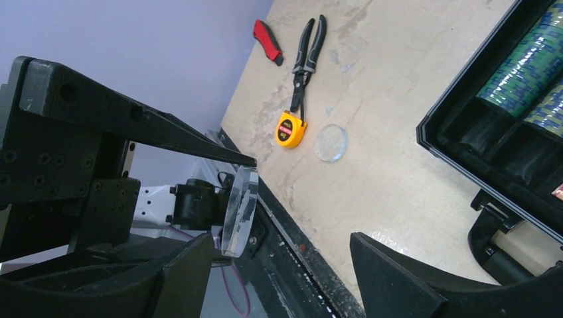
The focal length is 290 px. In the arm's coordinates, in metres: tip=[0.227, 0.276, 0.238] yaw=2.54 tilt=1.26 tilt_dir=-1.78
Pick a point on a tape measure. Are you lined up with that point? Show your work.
Tape measure: pixel (290, 132)
Going straight down, the gripper lands at: (456, 247)
Offset right in the image ≈ -0.219 m
Offset up in the image ≈ 0.200 m
Image right, in the arm's axes = (cos(yaw), sin(yaw)) = (cos(2.54), sin(2.54)) = (-0.824, 0.566)
Image up, in the arm's axes = (-sin(yaw), cos(yaw)) = (-0.566, -0.824)
Move = offset right × image right + offset up × image up = -0.219 × (-0.824, 0.566) + 0.200 × (-0.566, -0.824) = (0.067, -0.289) m
Goal = tip + move = (0.227, 0.276) + (0.067, -0.289) = (0.294, -0.013) m
Distance to move = √(0.067² + (-0.289)²) = 0.297 m
Lined up (within 0.02 m)? 0.297 ≥ 0.02, so no
